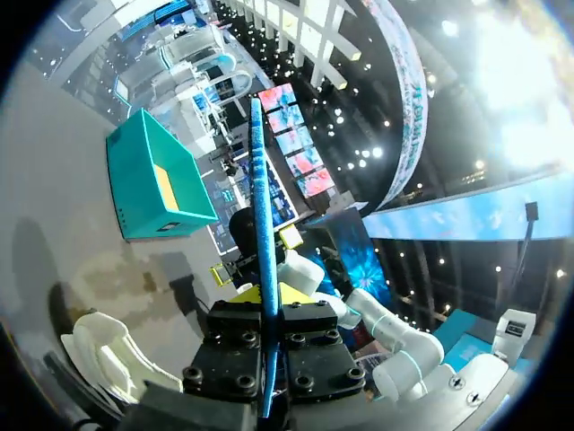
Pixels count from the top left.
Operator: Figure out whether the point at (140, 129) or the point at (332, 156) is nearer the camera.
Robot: The point at (140, 129).
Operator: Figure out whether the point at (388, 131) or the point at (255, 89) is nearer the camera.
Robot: The point at (388, 131).
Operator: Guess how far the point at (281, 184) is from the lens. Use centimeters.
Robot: 650 centimeters.
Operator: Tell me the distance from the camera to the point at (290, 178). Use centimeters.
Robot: 652 centimeters.
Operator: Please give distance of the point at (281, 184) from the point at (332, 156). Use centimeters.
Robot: 218 centimeters.
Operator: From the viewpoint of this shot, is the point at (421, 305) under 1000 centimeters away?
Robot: Yes.
